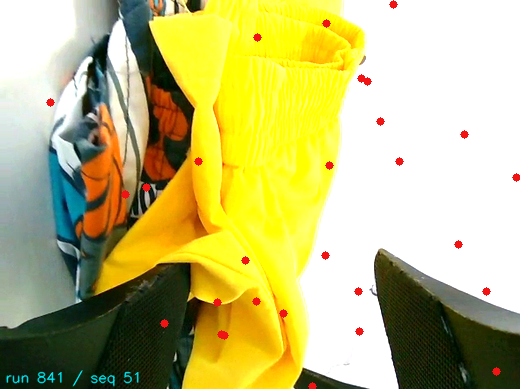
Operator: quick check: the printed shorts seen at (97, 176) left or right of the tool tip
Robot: left
